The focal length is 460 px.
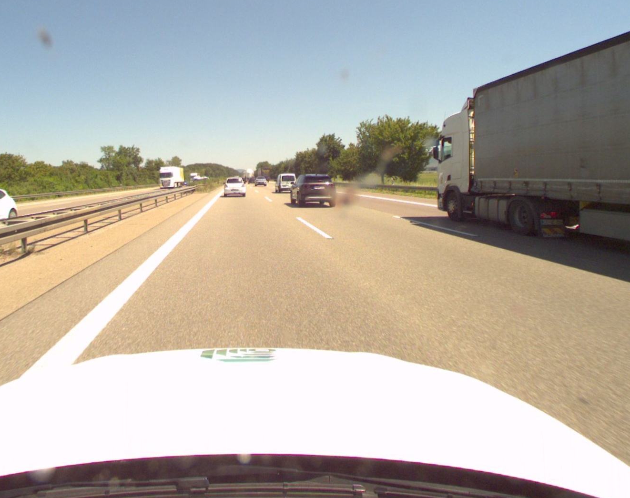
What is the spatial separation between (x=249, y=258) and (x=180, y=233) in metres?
4.33

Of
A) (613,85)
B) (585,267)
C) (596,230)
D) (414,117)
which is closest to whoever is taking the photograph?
(585,267)

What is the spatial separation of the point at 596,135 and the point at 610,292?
4793 mm

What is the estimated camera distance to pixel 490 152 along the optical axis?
1438 cm

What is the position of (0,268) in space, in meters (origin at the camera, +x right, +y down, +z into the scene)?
(-5.44, 0.38, 7.32)

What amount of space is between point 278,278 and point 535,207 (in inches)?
310

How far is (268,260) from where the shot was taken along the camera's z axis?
835cm

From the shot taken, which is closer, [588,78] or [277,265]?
[277,265]

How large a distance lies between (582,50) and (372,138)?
168 ft

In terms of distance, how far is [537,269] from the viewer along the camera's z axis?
8.27 metres

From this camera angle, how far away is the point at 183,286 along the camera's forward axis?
21.2 ft

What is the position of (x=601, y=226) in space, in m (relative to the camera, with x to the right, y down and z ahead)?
(6.02, -0.60, 11.35)

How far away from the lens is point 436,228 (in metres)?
14.2

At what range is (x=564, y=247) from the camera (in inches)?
424

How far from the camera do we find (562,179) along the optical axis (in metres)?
11.3

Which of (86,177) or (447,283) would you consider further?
(86,177)

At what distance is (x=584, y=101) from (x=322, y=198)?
12663mm

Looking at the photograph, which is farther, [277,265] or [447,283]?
[277,265]

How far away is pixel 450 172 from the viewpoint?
16388mm

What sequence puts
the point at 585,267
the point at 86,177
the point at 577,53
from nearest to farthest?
the point at 585,267 → the point at 577,53 → the point at 86,177

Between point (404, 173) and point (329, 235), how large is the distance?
4299 cm

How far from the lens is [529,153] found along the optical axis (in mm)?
12202

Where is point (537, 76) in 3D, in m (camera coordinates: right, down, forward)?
(5.18, -4.13, 11.65)
